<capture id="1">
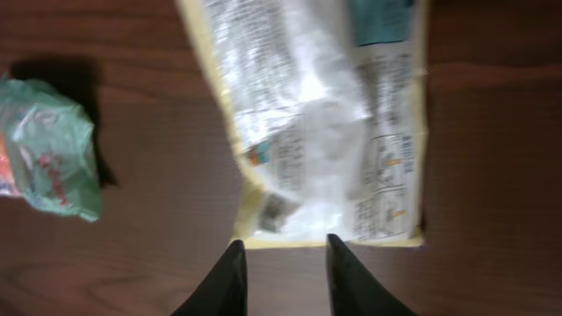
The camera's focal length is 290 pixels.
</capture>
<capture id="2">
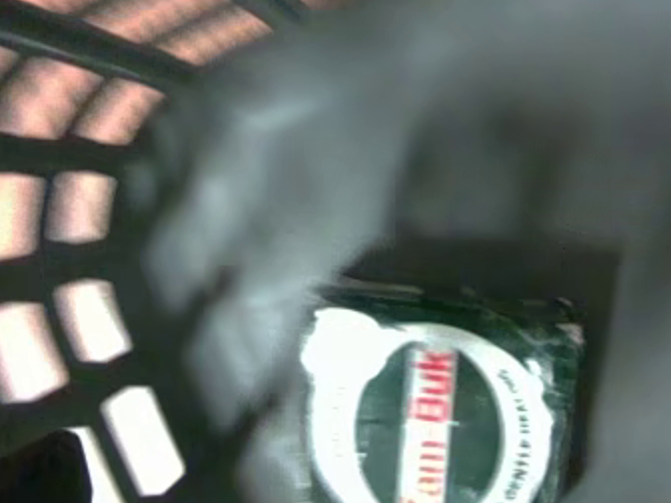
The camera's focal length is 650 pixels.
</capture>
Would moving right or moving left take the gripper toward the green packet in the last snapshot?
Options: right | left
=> right
